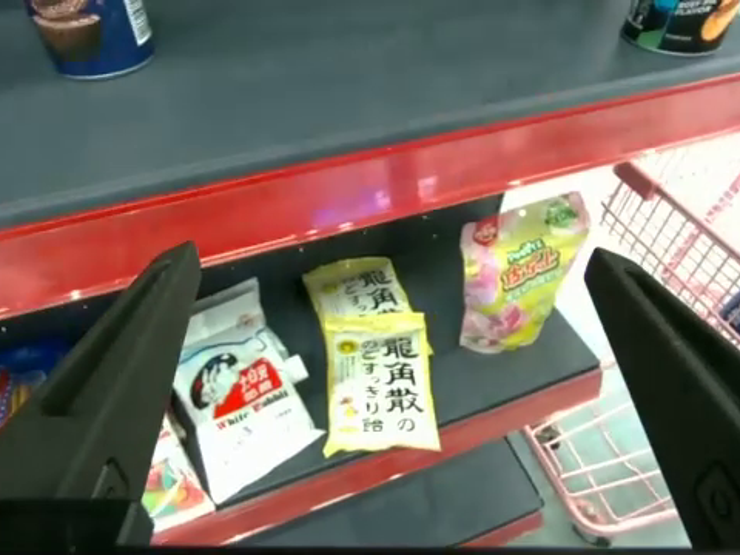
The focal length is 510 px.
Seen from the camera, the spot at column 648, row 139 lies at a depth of 0.333 meters.
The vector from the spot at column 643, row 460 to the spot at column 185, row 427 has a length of 1.031 meters.
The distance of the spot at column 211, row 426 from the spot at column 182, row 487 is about 0.068 meters.
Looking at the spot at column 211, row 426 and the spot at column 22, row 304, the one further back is the spot at column 211, row 426.
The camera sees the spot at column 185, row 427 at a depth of 0.572 meters.
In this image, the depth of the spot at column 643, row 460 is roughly 1.141 meters.
